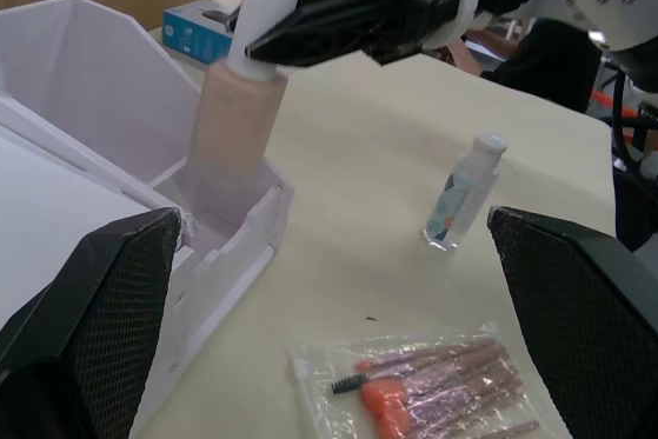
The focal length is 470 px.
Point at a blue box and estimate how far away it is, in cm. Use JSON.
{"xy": [195, 33], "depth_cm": 54.4}
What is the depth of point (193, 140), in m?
0.273
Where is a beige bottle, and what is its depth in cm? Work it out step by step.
Location: (243, 87)
Edge pixels: (210, 69), (284, 92)
Apparent span = sqrt((284 - 210)^2 + (92 - 69)^2) = 77 px
True span: about 4.0 cm
Distance = focal length * true span / apparent span = 470 * 4.0 / 77 = 24.4 cm
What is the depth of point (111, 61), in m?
0.304
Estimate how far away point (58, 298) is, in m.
0.063
